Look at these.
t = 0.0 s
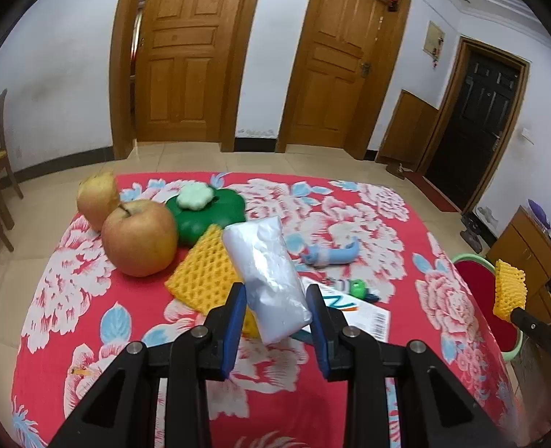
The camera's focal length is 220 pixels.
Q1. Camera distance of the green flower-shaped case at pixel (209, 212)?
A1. about 22.2 centimetres

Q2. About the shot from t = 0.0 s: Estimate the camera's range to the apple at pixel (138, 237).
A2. about 14.8 centimetres

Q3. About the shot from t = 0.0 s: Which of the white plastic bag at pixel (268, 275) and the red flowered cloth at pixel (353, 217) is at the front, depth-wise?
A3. the white plastic bag

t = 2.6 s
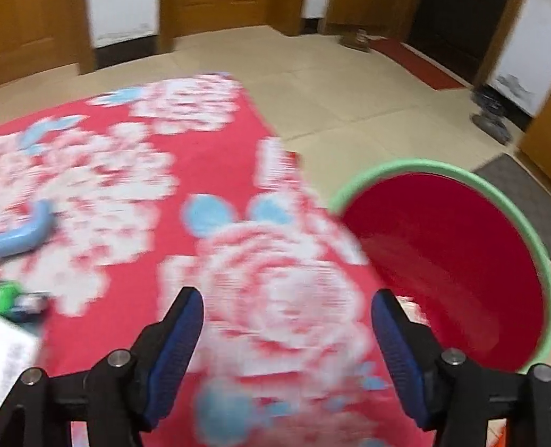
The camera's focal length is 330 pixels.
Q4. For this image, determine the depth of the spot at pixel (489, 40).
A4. about 169.2 centimetres

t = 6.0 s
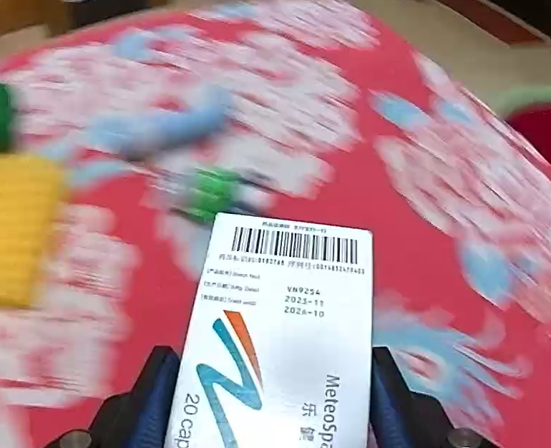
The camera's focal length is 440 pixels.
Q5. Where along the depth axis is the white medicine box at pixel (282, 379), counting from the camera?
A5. about 10.2 centimetres

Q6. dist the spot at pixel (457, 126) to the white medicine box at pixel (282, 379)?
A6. about 23.3 centimetres

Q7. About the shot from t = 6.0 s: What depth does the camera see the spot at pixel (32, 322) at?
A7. about 16.0 centimetres

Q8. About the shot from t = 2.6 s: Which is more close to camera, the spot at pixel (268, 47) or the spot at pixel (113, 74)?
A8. the spot at pixel (113, 74)

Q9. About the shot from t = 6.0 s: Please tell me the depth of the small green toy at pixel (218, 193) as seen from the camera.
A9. about 19.2 centimetres

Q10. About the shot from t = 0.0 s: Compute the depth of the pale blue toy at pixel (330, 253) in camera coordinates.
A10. about 21.8 centimetres

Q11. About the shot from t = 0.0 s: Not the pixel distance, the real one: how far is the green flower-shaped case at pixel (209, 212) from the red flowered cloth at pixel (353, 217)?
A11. about 20.2 centimetres

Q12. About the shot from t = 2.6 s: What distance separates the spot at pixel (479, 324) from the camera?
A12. about 33.6 centimetres

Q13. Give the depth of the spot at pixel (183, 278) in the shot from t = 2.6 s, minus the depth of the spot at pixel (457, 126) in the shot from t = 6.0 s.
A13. -8.9 centimetres

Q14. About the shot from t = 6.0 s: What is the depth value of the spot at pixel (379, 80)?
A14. about 30.2 centimetres

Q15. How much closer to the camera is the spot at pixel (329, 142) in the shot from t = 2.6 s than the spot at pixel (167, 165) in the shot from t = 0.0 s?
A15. 21.5 centimetres

